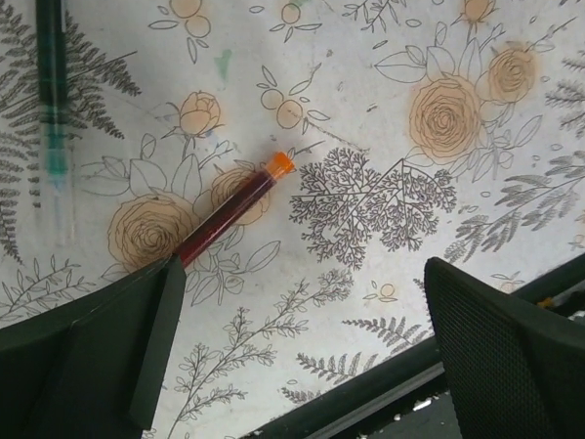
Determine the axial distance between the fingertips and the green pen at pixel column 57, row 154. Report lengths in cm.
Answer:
3.7 cm.
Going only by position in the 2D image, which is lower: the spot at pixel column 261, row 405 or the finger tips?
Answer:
The spot at pixel column 261, row 405.
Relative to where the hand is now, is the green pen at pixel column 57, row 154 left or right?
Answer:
Left.
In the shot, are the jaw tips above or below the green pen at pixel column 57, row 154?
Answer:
Below.
